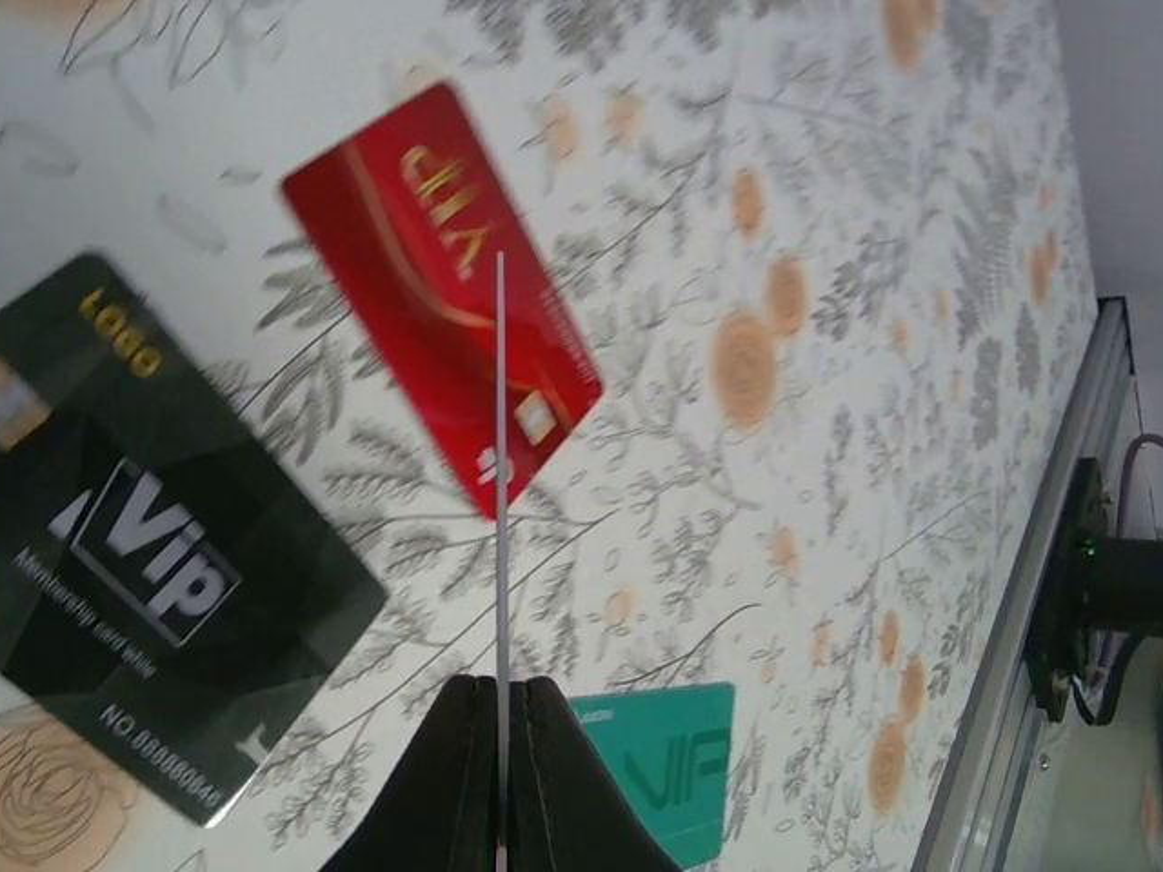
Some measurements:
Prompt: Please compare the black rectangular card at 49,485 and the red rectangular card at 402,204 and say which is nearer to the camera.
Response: black rectangular card

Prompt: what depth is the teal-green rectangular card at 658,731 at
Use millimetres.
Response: 223

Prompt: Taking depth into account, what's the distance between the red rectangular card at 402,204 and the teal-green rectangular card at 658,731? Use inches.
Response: 6.3

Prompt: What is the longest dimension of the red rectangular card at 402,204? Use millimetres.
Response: 85

